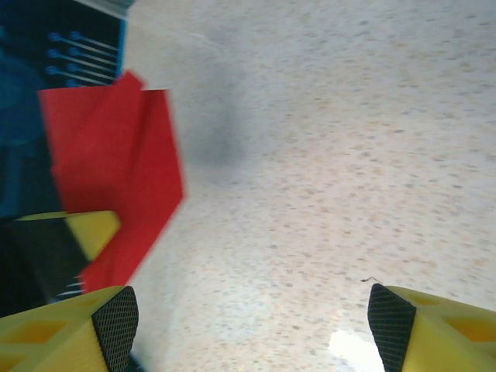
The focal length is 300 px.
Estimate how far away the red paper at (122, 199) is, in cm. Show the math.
True span ≈ 14.9 cm
Edge pixels: (100, 87), (136, 268)
Span in the image = √((136 − 100)² + (268 − 87)²) = 185 px
Distance = focal length × true span / span in the image = 300 × 14.9 / 185 = 24.2 cm
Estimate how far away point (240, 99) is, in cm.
35.2
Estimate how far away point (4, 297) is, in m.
0.193
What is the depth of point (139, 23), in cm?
63.3
